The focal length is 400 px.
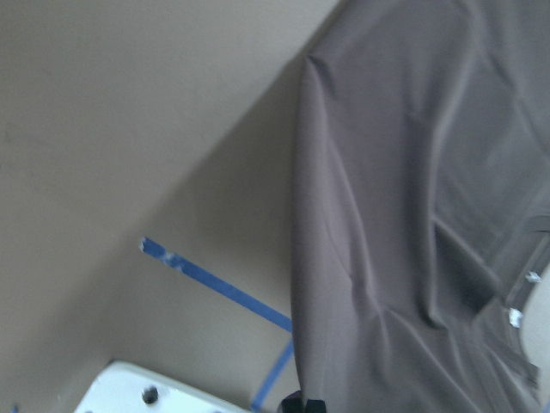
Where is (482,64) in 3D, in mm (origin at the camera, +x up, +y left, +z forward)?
(134, -192, 369)

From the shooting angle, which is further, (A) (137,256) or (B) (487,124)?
(B) (487,124)

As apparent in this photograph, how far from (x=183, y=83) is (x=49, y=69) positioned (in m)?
0.082

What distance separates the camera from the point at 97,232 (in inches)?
10.64

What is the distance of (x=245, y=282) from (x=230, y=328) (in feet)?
0.124

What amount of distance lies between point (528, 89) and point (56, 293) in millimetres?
452

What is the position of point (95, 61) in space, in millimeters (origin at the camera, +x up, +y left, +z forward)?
(93, 113, 251)

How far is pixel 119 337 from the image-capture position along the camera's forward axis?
0.928ft

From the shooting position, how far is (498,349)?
1.354 feet

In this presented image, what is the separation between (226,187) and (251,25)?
11.8 cm

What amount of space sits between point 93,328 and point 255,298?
11.9 cm

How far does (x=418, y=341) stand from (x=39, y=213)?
12.54 inches

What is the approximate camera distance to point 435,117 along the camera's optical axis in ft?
1.139

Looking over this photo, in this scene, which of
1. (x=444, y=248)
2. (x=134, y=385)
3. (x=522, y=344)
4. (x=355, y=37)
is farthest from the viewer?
(x=522, y=344)

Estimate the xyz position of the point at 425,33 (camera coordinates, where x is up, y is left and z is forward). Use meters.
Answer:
(0.148, -0.127, 0.337)

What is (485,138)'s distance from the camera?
0.385 m

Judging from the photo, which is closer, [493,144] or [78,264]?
[78,264]

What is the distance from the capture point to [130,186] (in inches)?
10.78

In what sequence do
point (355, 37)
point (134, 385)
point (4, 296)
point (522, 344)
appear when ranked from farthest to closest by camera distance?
point (522, 344), point (355, 37), point (134, 385), point (4, 296)

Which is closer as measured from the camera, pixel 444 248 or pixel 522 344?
pixel 444 248

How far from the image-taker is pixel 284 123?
1.010ft

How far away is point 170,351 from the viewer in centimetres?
29.9

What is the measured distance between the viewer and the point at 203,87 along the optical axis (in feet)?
0.930
